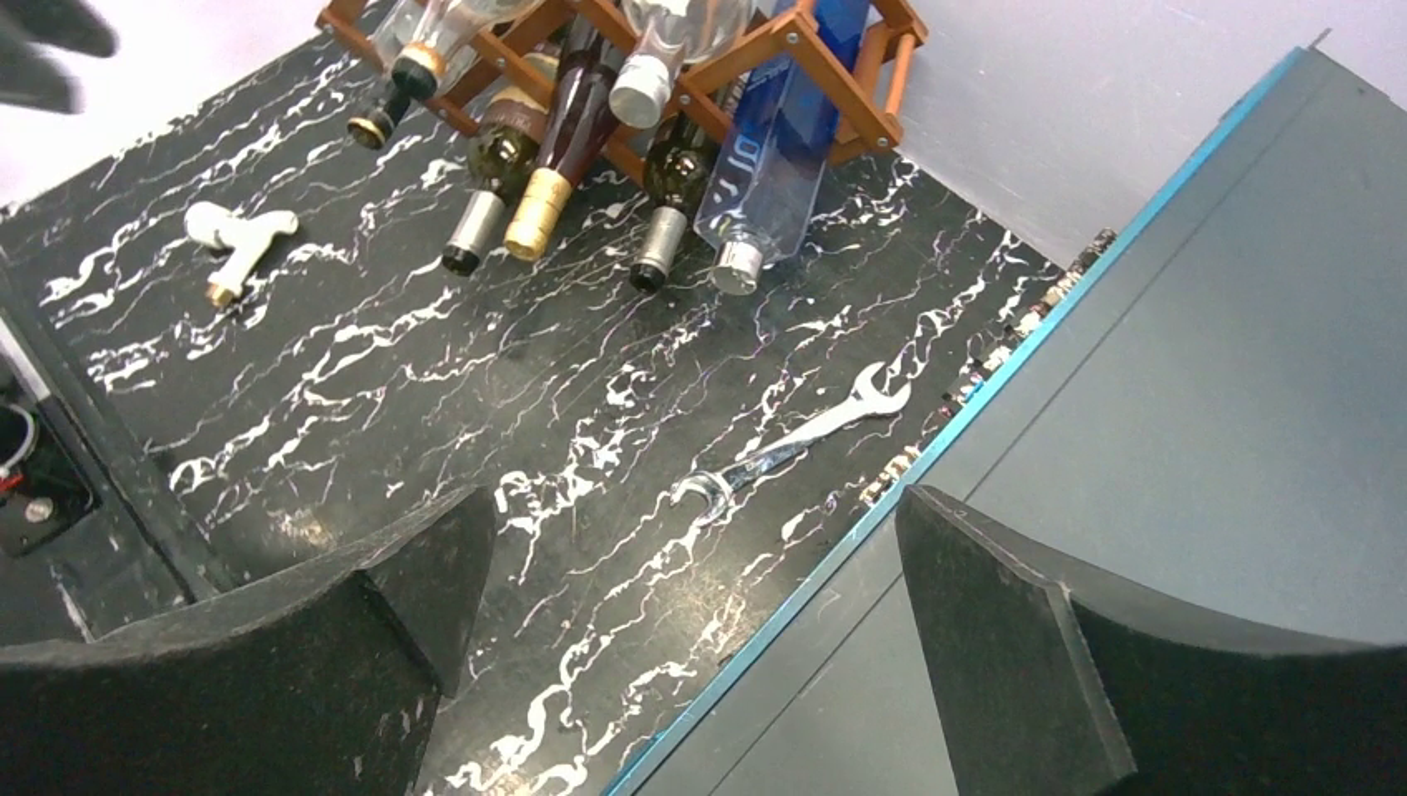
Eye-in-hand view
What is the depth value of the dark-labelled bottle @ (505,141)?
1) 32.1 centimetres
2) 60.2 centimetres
2) 60.2 centimetres
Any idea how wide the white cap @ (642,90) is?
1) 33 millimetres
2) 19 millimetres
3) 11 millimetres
1) 33 millimetres
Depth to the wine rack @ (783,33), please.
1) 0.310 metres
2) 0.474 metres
2) 0.474 metres
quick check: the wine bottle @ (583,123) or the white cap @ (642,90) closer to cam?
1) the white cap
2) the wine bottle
1) the white cap
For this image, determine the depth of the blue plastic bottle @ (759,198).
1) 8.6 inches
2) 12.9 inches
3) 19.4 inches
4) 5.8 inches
3) 19.4 inches
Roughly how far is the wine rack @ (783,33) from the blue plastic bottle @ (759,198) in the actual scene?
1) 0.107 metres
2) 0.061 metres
1) 0.107 metres
